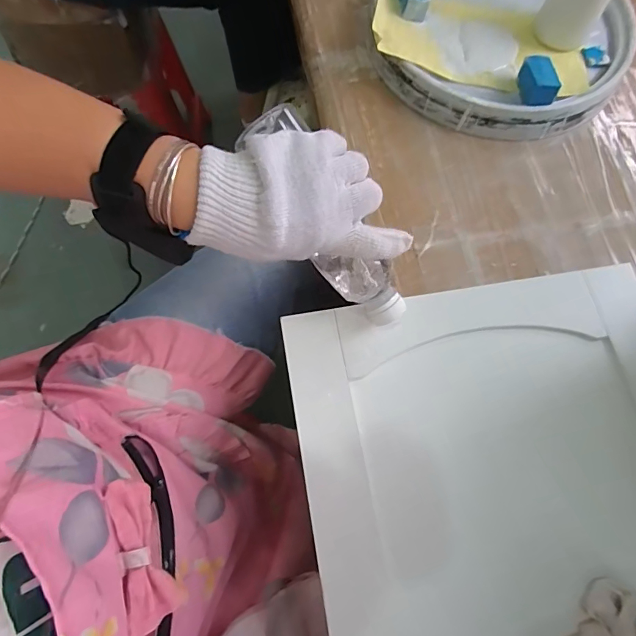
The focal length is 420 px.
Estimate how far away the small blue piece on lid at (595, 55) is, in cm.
47.2
